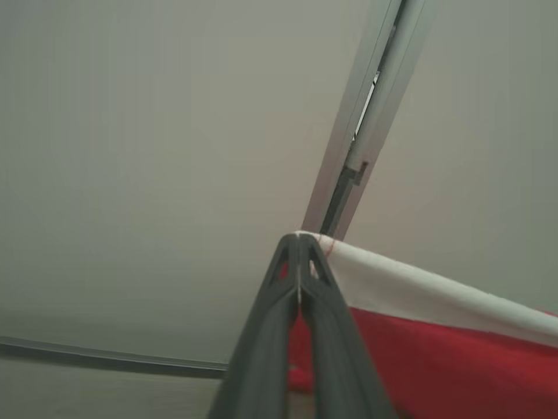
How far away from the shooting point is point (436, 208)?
404mm

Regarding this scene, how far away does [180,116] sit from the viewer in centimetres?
32.3

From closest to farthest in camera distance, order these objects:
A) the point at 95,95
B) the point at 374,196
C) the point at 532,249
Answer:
the point at 95,95 < the point at 374,196 < the point at 532,249

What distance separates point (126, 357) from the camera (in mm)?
447

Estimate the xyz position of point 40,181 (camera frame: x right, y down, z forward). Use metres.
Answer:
(-0.266, -0.031, 0.334)

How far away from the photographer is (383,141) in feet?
1.189

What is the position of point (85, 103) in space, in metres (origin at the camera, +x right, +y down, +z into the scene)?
(-0.198, -0.109, 0.309)

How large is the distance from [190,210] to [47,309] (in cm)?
25.0

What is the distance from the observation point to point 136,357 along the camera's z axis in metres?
0.450

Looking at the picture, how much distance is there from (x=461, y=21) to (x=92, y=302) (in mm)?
588

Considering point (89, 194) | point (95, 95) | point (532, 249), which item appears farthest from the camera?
point (532, 249)

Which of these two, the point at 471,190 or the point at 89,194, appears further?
the point at 471,190

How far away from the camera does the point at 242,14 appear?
29.3 centimetres

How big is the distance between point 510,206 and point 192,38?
1.610 feet

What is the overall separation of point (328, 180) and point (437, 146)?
154 mm

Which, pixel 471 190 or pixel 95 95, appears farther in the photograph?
pixel 471 190

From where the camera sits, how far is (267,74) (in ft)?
1.039

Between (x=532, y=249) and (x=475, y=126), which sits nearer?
(x=475, y=126)

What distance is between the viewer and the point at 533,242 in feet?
1.452

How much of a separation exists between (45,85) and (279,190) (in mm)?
264

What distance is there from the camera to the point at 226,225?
37.8cm

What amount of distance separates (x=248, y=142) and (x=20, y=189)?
0.262 meters

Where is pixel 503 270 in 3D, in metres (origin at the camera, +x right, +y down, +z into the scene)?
(0.393, 0.107, 0.460)
